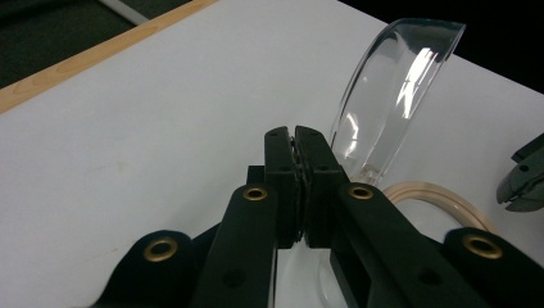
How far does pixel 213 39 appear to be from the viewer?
373 mm

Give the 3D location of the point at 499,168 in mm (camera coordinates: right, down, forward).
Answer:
(266, 18, 319)

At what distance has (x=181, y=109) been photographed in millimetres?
292

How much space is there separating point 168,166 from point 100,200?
0.195 ft

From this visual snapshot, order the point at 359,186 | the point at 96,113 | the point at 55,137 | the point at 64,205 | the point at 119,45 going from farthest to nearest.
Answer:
the point at 119,45 → the point at 96,113 → the point at 55,137 → the point at 64,205 → the point at 359,186

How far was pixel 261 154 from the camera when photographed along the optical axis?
0.275 metres

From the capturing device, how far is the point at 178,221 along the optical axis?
22.4 cm

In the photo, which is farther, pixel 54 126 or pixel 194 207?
pixel 54 126

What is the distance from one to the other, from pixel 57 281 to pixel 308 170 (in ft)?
0.667

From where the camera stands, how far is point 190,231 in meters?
0.221

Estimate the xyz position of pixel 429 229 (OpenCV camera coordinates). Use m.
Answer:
(0.149, 0.071, 0.260)

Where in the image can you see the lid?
(391, 96)

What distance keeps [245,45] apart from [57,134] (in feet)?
0.790

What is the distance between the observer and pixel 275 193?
7.7 cm

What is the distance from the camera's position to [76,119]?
0.264 metres

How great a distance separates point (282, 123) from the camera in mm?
303

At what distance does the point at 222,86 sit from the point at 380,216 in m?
0.284

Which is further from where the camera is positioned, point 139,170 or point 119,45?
point 119,45
